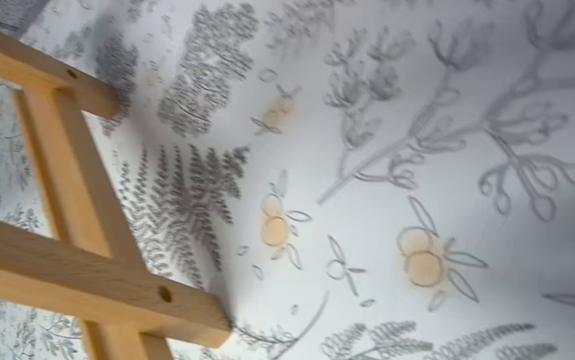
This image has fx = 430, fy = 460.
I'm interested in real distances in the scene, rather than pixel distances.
(1) How far do you reckon the spot at pixel (52, 11) is from the spot at pixel (373, 279)? Reply in plain English.
Solution: distance from the spot at pixel (52, 11) to the spot at pixel (373, 279) is roughly 33.8 cm
(2) Find the depth of the spot at pixel (58, 270). Reply in plain English.
Solution: The spot at pixel (58, 270) lies at roughly 12.5 cm from the camera.
(3) From where the camera sits, does the spot at pixel (476, 41) lie nearer than the spot at pixel (279, 129)?
Solution: yes
(4) depth of the spot at pixel (161, 355)
Reply in plain English.
Solution: The spot at pixel (161, 355) is at a depth of 15.6 cm.
